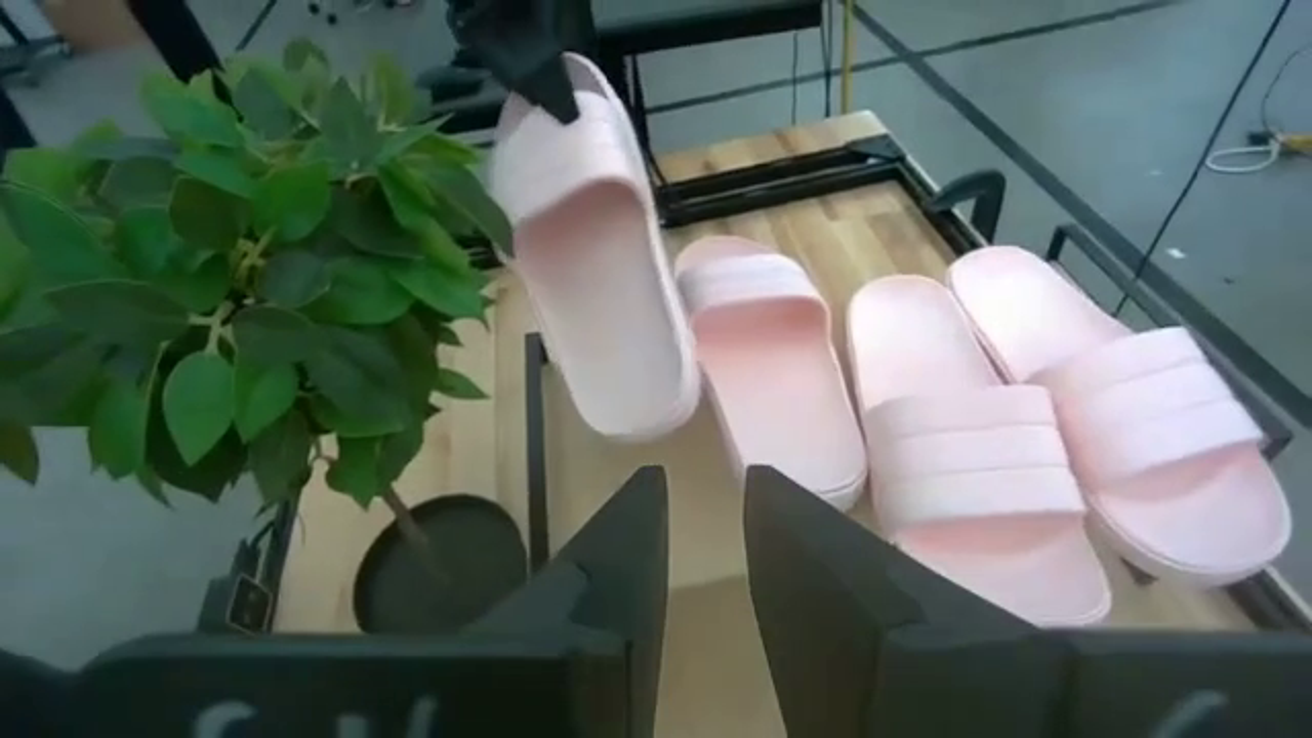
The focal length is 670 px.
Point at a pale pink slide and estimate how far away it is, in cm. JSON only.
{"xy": [1159, 429], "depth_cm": 34.2}
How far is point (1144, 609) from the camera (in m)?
0.462
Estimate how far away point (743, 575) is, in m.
0.371
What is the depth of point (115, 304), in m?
0.195
